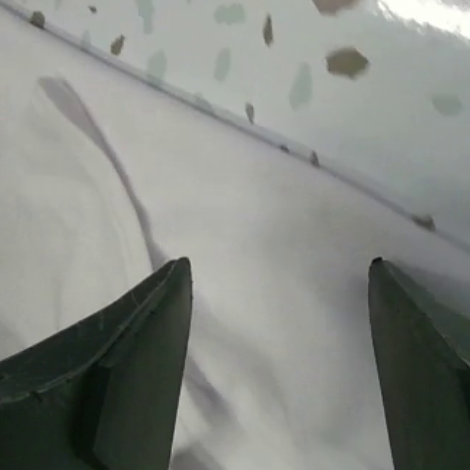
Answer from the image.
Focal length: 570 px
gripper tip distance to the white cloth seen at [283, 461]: 8.5 centimetres
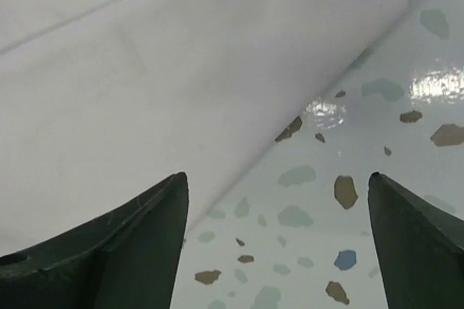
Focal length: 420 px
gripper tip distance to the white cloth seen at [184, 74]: 9.3 centimetres
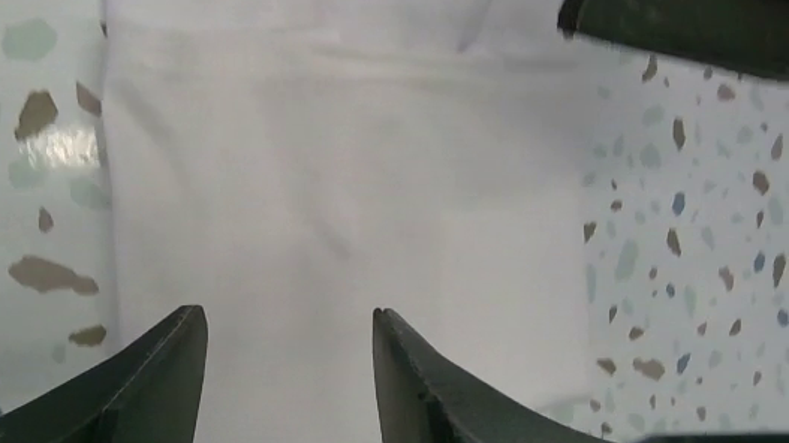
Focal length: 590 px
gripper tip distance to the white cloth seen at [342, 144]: 13.6 centimetres
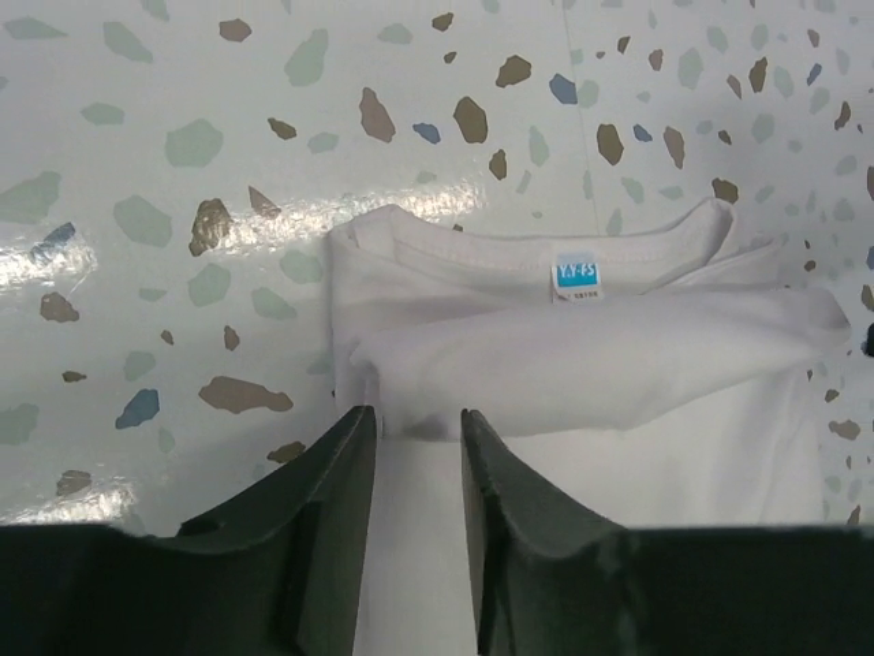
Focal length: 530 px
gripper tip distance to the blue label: 12.5 centimetres
